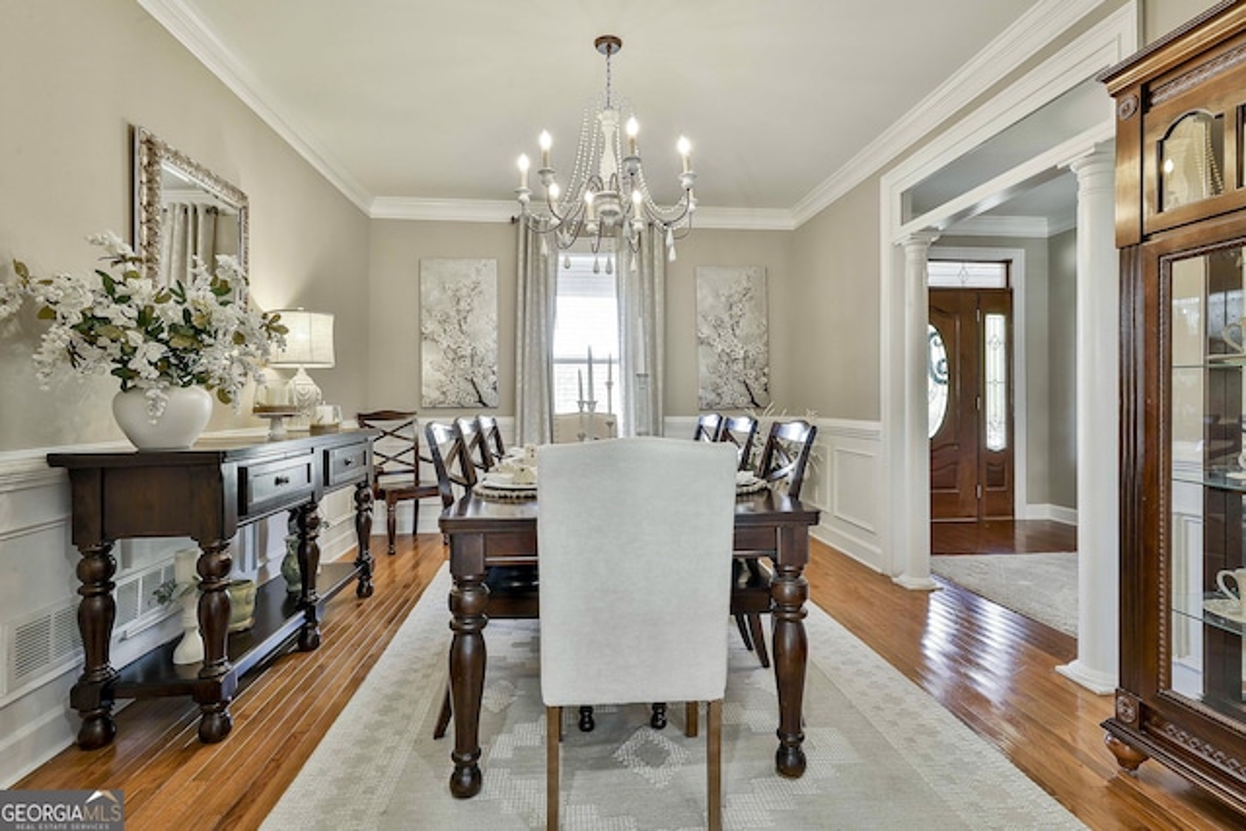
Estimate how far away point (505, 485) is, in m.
2.059
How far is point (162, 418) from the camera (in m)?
1.979
